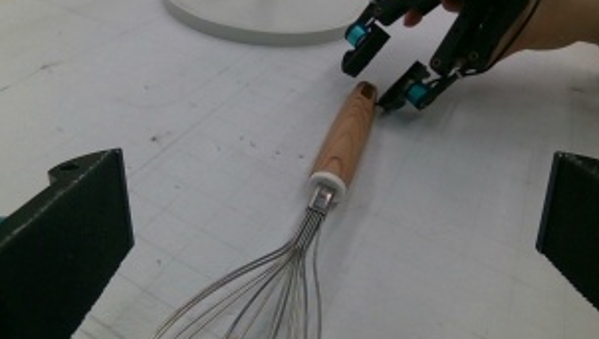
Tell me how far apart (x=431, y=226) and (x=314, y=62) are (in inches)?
6.94

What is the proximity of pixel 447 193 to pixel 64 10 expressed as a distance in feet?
1.157

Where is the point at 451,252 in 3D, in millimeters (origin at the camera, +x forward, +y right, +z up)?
(222, 77, -42)

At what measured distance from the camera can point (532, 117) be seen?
328 mm

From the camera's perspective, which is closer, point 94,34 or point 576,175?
point 576,175

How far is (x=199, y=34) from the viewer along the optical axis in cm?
36.5

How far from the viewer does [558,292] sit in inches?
8.36

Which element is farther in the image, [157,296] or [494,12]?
[494,12]

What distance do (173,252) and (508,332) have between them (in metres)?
0.154

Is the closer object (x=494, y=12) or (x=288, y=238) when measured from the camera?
(x=288, y=238)

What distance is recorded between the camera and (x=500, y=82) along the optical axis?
0.363 meters

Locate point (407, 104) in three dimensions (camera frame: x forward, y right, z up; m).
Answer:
(0.322, 0.081, 0.049)

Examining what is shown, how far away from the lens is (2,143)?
0.789 feet

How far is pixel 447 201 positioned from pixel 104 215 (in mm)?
209

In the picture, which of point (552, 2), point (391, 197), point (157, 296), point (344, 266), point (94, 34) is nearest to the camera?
point (157, 296)

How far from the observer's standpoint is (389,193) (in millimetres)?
249

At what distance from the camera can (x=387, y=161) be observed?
270 millimetres

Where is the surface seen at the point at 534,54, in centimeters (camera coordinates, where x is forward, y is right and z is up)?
(41.6, 22.9, 11.2)

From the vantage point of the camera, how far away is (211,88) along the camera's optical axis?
0.306 m

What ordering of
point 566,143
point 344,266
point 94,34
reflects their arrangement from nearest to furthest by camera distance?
1. point 344,266
2. point 566,143
3. point 94,34

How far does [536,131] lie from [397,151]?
0.116 m

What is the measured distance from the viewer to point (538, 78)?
378 millimetres

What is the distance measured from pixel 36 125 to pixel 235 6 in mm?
206
